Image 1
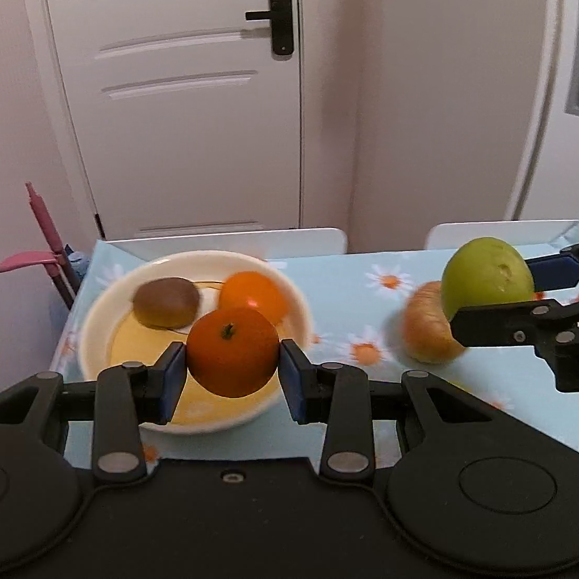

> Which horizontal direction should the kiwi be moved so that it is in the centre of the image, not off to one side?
Right
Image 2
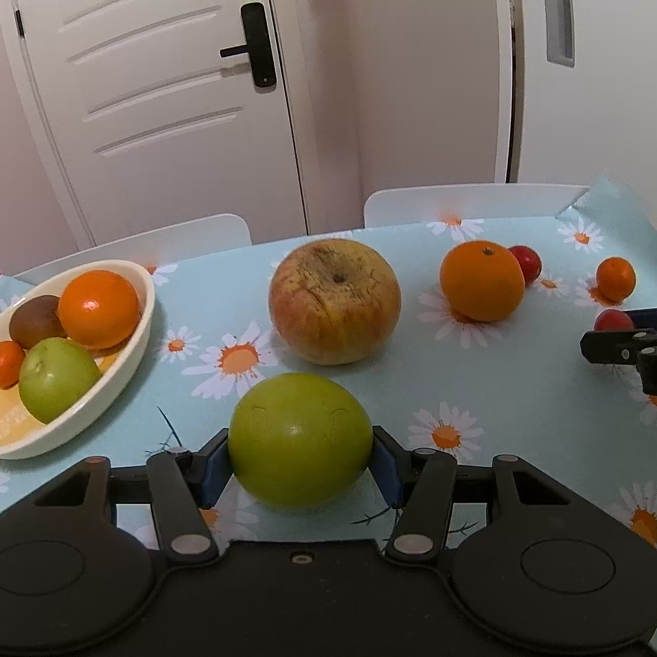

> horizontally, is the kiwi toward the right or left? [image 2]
Left
